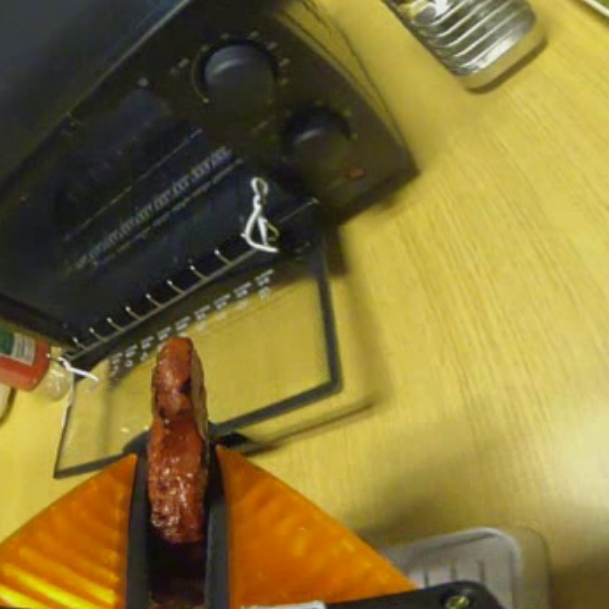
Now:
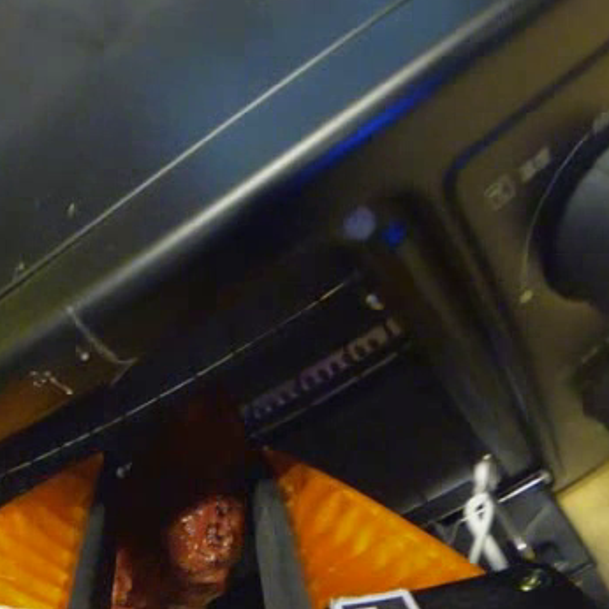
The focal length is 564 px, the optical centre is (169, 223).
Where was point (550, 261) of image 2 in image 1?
[204, 87]
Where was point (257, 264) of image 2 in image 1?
[110, 98]
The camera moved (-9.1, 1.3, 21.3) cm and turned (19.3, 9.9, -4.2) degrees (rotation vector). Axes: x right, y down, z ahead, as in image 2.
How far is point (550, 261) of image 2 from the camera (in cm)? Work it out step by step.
Match in image 1: (204, 87)
Lens distortion: too large to triangulate
Depth: about 8.1 cm
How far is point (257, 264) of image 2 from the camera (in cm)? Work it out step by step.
Match in image 1: (110, 98)
Lens distortion: too large to triangulate
Depth: about 7.5 cm
